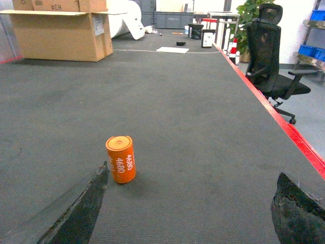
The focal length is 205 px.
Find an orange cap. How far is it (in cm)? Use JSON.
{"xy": [121, 159], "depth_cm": 34.9}
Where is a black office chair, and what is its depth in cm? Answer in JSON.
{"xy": [269, 61], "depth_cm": 180.7}
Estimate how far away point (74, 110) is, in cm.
64.2
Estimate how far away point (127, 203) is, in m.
0.35
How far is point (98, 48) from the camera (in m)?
1.14
